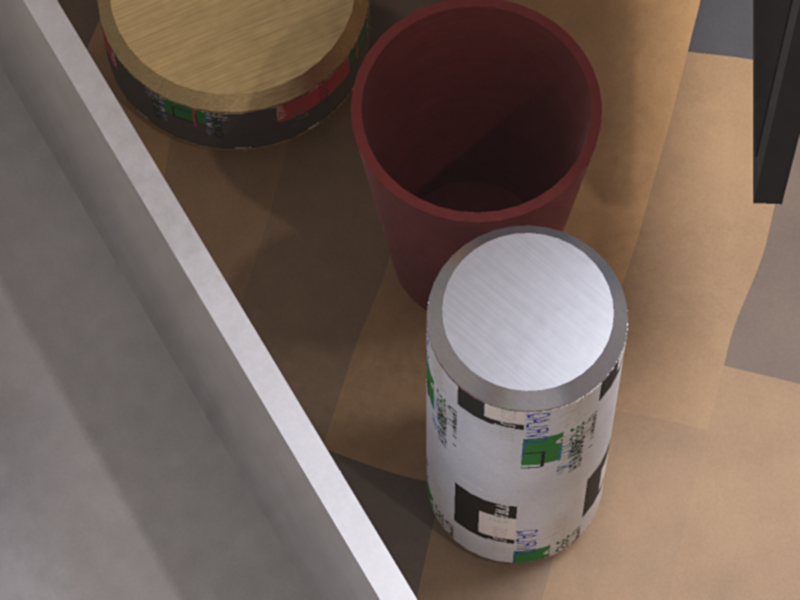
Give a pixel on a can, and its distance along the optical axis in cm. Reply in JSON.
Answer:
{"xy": [521, 390], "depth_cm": 79.9}

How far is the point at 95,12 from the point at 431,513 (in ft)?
0.664

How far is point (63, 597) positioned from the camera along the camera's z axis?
0.915 metres

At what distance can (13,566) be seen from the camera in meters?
0.919

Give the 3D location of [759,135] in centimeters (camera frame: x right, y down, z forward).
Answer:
(9.8, -4.5, 84.0)

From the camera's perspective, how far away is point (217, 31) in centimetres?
95.3

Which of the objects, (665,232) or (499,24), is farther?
(665,232)

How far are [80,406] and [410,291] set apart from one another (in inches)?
4.21

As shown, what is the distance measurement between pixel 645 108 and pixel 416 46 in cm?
11.5

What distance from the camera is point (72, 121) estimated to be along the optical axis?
0.890m

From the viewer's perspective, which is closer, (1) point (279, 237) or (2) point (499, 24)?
(2) point (499, 24)

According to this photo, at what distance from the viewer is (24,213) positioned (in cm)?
96.4

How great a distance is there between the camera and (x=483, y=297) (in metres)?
0.810

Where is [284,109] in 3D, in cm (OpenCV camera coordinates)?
(-3.6, -5.9, 95.2)

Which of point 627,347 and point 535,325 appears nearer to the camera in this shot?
point 535,325

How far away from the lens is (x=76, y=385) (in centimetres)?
94.2

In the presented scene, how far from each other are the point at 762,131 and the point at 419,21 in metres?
0.110

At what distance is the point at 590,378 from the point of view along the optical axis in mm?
802
